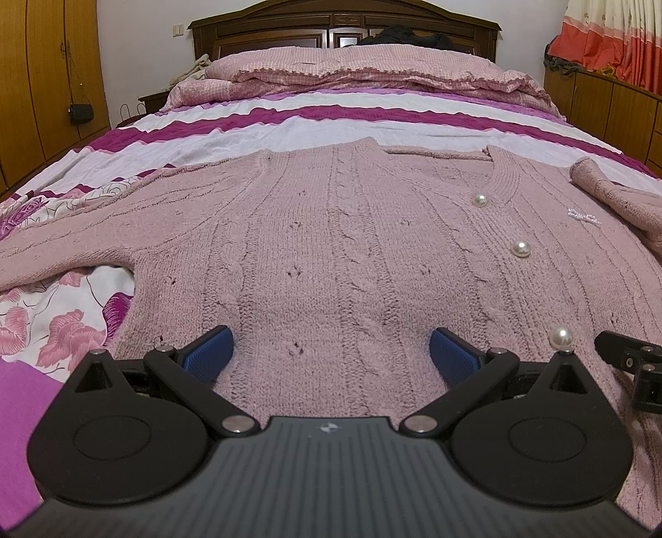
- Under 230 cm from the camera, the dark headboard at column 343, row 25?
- yes
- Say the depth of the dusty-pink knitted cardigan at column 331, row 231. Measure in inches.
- about 7.7 in
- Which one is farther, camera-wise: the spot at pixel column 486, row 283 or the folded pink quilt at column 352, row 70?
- the folded pink quilt at column 352, row 70
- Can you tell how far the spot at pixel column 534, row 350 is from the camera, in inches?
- about 4.5 in
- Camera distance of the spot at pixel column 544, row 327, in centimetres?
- about 12.4 cm
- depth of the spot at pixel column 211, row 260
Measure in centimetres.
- about 17.4 cm
